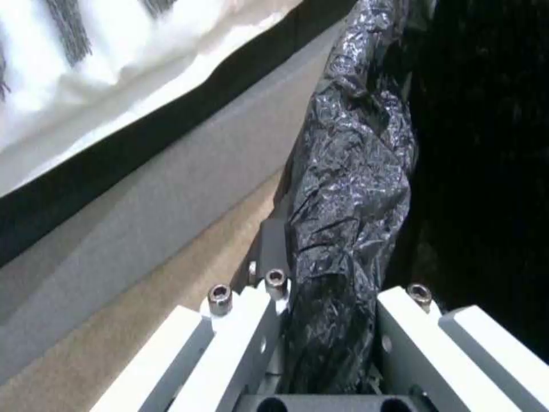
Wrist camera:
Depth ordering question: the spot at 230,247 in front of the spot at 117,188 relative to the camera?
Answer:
No.
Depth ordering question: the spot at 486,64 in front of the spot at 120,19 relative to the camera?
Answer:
Yes.
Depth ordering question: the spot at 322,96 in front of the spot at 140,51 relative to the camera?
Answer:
Yes.
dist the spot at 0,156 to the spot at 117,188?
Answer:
0.166 m.
